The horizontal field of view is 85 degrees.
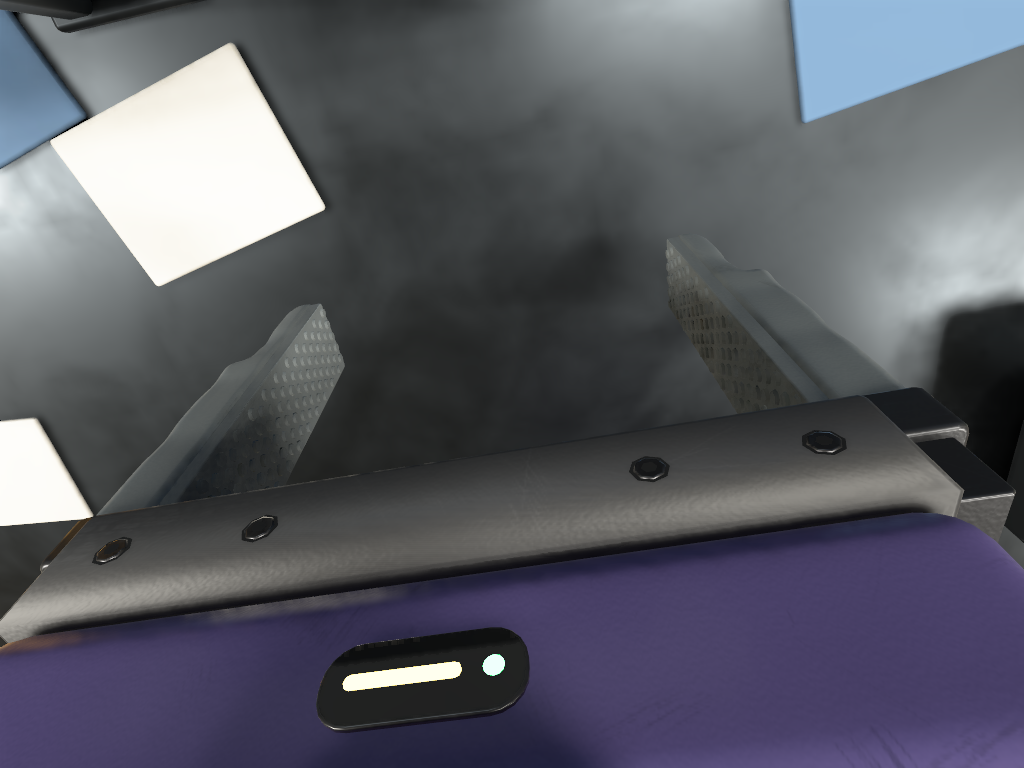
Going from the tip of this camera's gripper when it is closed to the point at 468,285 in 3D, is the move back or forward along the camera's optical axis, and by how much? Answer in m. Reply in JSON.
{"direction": "forward", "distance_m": 0.049}

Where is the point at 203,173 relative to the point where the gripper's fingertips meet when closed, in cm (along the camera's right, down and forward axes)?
(-10.9, -5.3, 2.5)

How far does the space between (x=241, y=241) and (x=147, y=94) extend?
0.182ft

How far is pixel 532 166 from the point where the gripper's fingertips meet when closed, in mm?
64

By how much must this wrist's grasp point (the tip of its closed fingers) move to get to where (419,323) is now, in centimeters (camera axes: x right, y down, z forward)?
(-3.4, 0.0, 5.7)

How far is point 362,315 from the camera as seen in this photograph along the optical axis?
0.24m

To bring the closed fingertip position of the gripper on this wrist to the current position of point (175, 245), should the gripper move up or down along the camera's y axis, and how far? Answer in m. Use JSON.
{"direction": "up", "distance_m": 0.029}

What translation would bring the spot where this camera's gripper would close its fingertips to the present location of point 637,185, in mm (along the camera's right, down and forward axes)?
(53, -50, 31)

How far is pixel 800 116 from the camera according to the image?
0.20 m

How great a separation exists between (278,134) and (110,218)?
0.250 feet

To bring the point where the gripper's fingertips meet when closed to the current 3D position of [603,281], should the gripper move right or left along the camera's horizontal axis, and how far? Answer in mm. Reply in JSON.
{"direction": "right", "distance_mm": 43}

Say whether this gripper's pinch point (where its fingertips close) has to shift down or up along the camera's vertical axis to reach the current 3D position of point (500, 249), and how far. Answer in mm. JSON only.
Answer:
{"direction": "up", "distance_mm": 28}

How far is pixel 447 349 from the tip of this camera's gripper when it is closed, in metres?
0.07

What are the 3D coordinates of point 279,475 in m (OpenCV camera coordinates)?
(-0.057, 0.023, 0.139)

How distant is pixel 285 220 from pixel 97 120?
0.229 ft

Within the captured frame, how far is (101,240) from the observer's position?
224 millimetres

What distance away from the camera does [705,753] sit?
4.1cm

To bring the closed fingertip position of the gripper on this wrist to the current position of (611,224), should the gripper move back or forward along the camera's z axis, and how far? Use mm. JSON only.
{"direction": "forward", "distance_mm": 38}

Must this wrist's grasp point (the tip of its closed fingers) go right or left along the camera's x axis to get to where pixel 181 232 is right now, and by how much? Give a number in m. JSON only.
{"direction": "left", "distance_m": 0.124}

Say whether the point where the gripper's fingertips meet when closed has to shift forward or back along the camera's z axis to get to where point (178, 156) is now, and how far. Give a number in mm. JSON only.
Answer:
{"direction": "forward", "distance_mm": 23}
